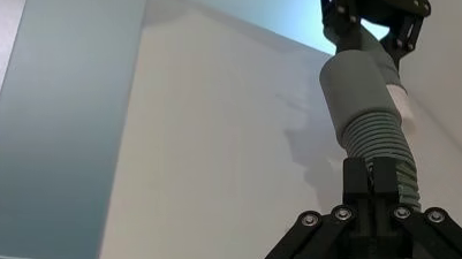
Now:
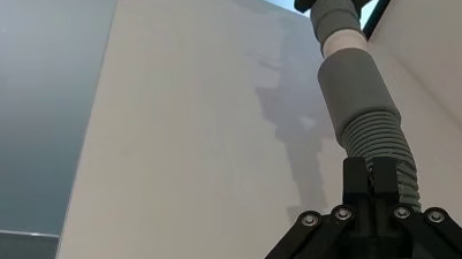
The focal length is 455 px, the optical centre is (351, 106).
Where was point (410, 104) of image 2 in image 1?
[427, 138]
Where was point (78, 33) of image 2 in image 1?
[98, 64]
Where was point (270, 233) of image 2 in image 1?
out of view
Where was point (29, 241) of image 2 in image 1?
out of view
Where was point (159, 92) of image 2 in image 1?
[190, 134]
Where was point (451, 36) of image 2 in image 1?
out of view
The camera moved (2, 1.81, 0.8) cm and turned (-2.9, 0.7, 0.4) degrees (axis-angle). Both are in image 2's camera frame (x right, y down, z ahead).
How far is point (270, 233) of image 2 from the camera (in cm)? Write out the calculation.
Same point in image 1: out of view, so can't triangulate
Depth ≈ 30.4 cm
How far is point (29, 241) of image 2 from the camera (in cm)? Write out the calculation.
Same point in image 1: out of view, so can't triangulate
Depth ≈ 126.3 cm
